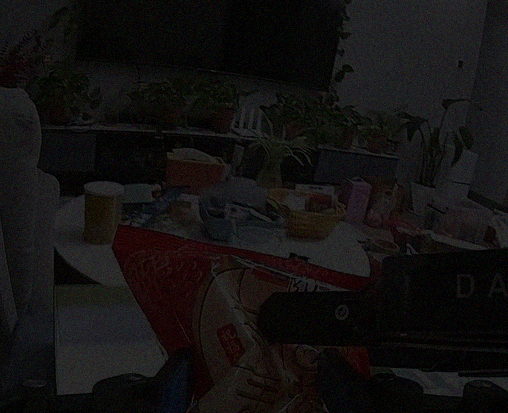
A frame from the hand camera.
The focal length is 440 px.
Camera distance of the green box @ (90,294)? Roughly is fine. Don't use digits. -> Forty-one centimetres.
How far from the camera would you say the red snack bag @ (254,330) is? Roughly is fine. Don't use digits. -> Fourteen centimetres.
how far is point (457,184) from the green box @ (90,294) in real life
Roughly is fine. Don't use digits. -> Three hundred thirty-four centimetres.
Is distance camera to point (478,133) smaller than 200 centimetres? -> No.
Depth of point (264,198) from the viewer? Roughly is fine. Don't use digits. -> One hundred twelve centimetres.
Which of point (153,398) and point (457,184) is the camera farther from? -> Point (457,184).
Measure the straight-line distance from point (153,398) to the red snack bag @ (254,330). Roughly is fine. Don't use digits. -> Five centimetres.
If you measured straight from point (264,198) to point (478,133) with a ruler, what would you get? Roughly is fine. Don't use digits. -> Three hundred forty-six centimetres.
